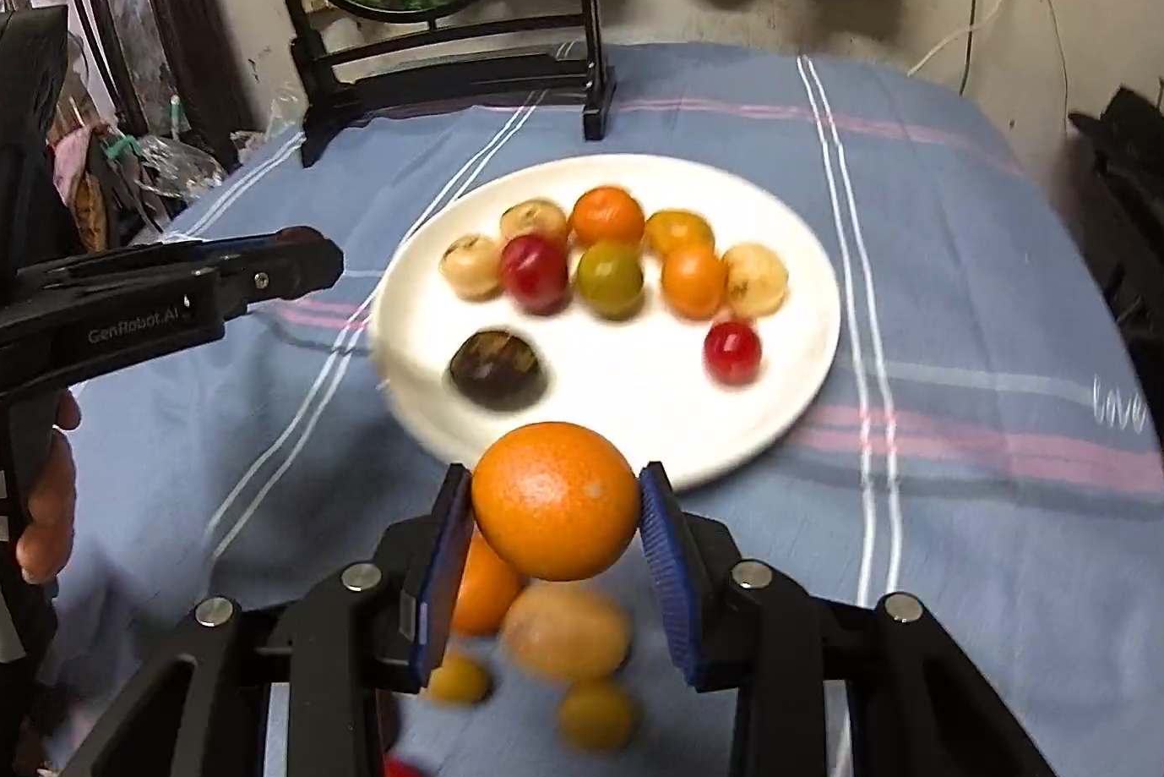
Input: Let me know the depth of the plate.
Output: 25.7 cm, roughly.
Input: Could you tell me the width of the dark brown fruit?
Output: The dark brown fruit: about 4.5 cm.
Input: Distance of the plate near [634, 385] relative to the dark brown fruit near [497, 367]?
Output: Best guess: 6.9 cm.
Input: Say the depth of the dark brown fruit.
Output: That's 24.3 cm.
